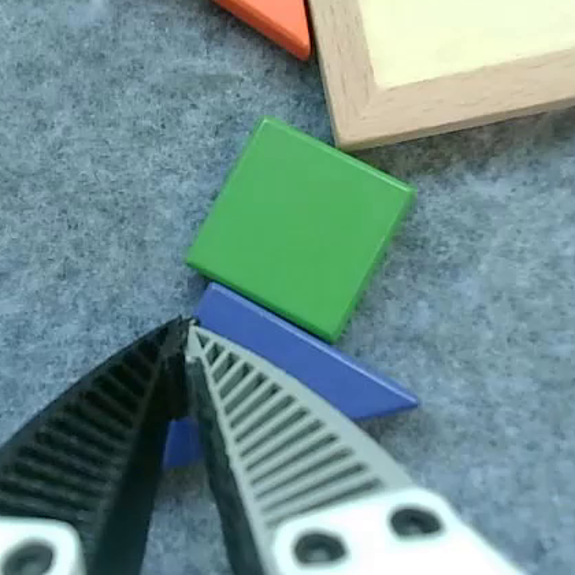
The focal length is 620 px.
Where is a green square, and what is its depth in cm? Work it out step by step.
Position in the image: (297, 229)
Edges: (258, 303), (339, 152)
Span in pixels = sqrt((339 - 258)**2 + (303 - 152)**2) = 171 px
Physical span ~ 3.5 cm
Depth = focal length * physical span / span in pixels = 620 * 3.5 / 171 = 12.7 cm
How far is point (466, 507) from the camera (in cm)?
12.7
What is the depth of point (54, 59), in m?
0.144
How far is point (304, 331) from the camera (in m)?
0.124
